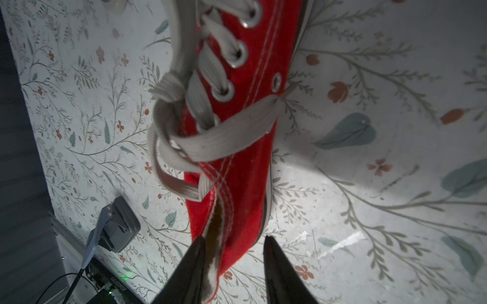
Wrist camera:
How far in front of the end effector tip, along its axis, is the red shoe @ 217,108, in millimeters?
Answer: Close to 7 millimeters.
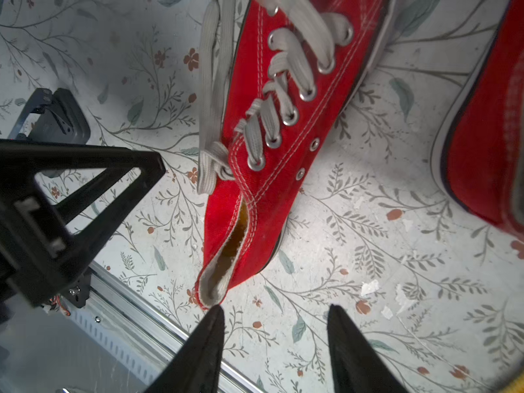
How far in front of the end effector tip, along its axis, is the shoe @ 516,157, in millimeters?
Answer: Close to 20 millimeters.
